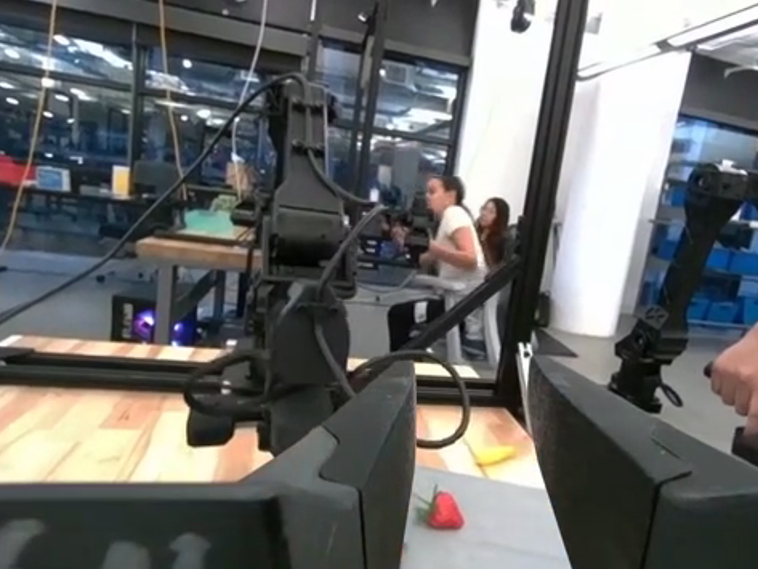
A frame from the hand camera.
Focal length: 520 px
Q1. What is the projected distance from the fingertips to the small red plastic strawberry along the approach direction, in meters? Return JSON.
A1. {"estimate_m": 0.290}

Q2. Up or down, going by the wrist camera, to point the end effector at the small red plastic strawberry? Return JSON.
A2. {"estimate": "down"}

